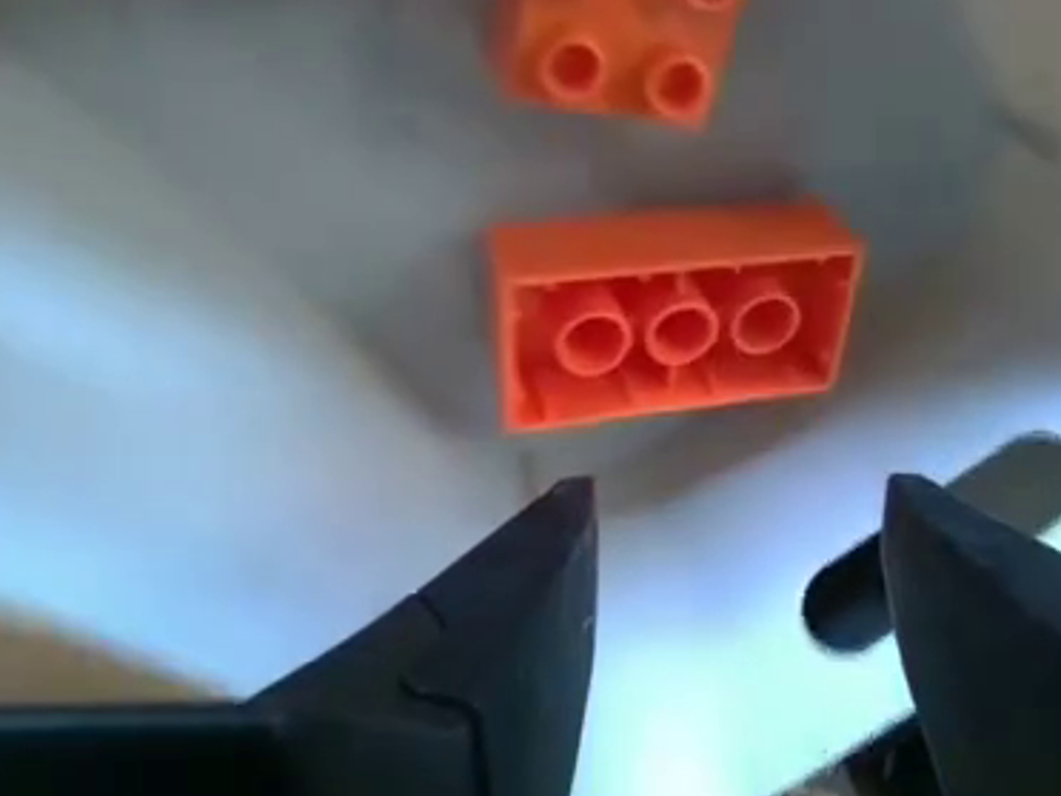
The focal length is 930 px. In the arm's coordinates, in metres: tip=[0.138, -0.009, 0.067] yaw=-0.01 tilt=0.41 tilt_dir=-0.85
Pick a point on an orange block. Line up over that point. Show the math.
Orange block: pixel (665, 309)
Going straight down, the gripper lands at: (623, 244)
Gap right in the image ≈ 0.006 m
Gap up in the image ≈ -0.010 m
Image right, in the arm's axes = (cos(yaw), sin(yaw)) = (cos(-0.01), sin(-0.01)) = (1.000, -0.010)
Image up, in the arm's axes = (-sin(yaw), cos(yaw)) = (0.010, 1.000)
Move = gap right × image right + gap up × image up = 0.006 × (1.000, -0.010) + (-0.010) × (0.010, 1.000) = (0.006, -0.010) m
Goal = tip + move = (0.138, -0.009) + (0.006, -0.010) = (0.144, -0.019) m
Distance to move = √(0.006² + (-0.010)²) = 0.012 m
Lined up already (within 0.02 m)? 0.012 < 0.02, so yes
